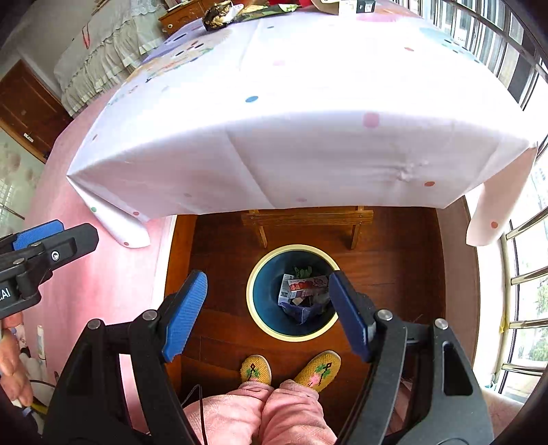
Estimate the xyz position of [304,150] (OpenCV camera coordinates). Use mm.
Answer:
(30, -53, 168)

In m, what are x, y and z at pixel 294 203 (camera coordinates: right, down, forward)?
(0.031, -0.014, 0.251)

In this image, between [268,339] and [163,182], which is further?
[268,339]

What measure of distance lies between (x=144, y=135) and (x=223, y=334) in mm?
785

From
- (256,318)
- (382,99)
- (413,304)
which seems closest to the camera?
(382,99)

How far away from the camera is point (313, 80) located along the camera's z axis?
0.483ft

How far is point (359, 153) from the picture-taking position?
0.161m

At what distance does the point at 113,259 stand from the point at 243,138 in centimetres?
44.6

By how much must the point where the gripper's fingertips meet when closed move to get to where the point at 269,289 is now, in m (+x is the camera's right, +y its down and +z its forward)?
(0.004, 0.196, 0.503)

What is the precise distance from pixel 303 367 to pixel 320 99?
2.641ft

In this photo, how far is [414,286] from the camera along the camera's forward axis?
24.07 inches

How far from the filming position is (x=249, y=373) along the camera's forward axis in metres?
0.597

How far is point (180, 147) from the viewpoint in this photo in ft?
0.571

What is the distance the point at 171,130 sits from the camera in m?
0.170

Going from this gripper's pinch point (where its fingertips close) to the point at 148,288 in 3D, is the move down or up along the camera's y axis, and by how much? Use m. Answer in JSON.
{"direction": "down", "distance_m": 0.159}

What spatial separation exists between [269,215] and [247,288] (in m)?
0.231

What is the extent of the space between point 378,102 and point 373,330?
145 millimetres

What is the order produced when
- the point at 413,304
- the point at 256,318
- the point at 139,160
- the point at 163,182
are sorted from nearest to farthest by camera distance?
the point at 139,160, the point at 163,182, the point at 256,318, the point at 413,304

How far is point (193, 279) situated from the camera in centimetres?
10.5

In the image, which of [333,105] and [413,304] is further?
[413,304]

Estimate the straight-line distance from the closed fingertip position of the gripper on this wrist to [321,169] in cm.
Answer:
10.9

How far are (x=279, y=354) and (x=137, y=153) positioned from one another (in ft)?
2.522

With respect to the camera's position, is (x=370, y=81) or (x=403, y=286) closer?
(x=370, y=81)

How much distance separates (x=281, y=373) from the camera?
0.621m

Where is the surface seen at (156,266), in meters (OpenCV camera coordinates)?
(-0.309, 0.141, 0.516)

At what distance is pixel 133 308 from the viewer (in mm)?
411

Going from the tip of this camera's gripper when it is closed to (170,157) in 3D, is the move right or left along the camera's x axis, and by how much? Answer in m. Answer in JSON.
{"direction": "left", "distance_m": 0.097}
